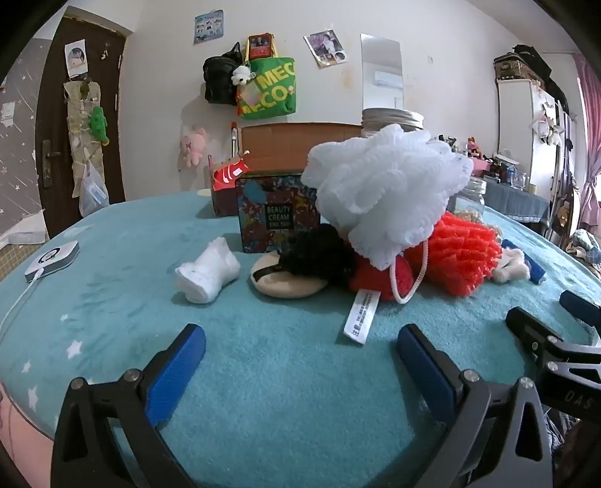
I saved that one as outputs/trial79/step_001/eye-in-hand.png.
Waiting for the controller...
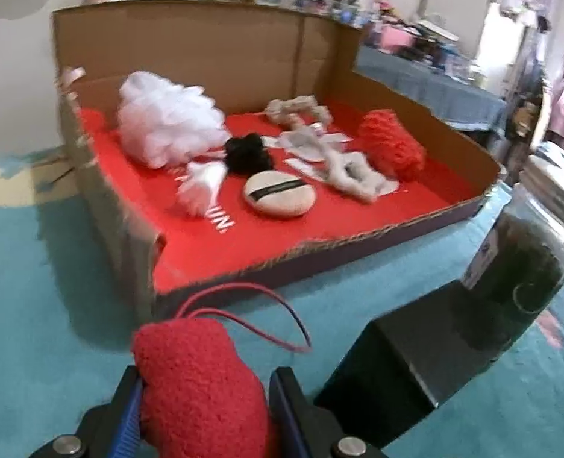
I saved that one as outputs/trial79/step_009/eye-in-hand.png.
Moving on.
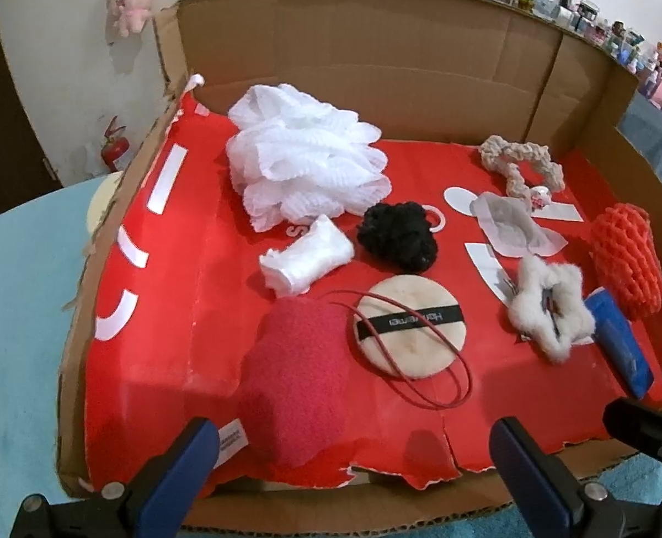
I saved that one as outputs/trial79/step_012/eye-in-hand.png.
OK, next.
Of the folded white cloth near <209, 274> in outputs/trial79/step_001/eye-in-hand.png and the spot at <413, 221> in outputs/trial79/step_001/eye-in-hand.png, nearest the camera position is the spot at <413, 221> in outputs/trial79/step_001/eye-in-hand.png.
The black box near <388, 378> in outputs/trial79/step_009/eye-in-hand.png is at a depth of 120 mm.
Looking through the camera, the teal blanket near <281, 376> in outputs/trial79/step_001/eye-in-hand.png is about 89 mm away.
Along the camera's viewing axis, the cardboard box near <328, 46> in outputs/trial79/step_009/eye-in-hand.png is 446 mm out.
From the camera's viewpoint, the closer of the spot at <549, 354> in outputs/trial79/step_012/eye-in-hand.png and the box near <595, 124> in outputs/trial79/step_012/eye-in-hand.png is the spot at <549, 354> in outputs/trial79/step_012/eye-in-hand.png.
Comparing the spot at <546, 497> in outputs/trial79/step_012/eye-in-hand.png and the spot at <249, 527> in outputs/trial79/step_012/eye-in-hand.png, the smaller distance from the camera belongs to the spot at <546, 497> in outputs/trial79/step_012/eye-in-hand.png.
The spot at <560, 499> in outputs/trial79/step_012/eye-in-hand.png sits 51 mm from the camera.
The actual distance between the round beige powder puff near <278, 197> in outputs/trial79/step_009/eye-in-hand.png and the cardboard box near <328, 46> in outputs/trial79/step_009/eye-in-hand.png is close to 288 mm.
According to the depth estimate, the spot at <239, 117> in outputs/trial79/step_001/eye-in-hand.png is 1273 mm from the camera.
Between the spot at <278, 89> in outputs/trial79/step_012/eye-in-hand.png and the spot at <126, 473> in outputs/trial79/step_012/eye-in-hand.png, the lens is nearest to the spot at <126, 473> in outputs/trial79/step_012/eye-in-hand.png.
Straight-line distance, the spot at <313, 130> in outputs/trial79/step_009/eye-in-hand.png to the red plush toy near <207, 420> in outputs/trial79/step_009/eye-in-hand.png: 375 mm.
